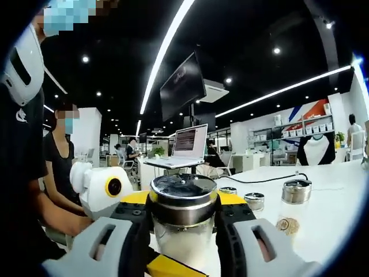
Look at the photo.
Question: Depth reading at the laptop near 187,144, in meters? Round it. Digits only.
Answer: 0.9

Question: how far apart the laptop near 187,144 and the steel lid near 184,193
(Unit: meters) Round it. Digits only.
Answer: 0.8

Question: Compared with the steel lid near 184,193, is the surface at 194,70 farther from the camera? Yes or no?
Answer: yes

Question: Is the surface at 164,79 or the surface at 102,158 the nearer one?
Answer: surface at 164,79

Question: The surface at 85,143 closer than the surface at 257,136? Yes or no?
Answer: yes

